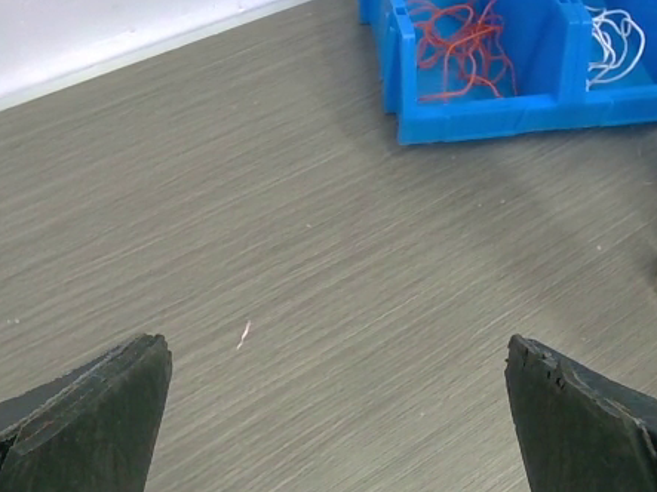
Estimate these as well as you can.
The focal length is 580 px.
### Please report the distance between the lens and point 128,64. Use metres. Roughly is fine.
~0.60 m

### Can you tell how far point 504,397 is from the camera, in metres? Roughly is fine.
~0.42 m

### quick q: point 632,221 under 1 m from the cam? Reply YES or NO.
YES

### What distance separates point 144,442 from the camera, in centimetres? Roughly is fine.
~13 cm

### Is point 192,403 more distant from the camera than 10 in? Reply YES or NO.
YES

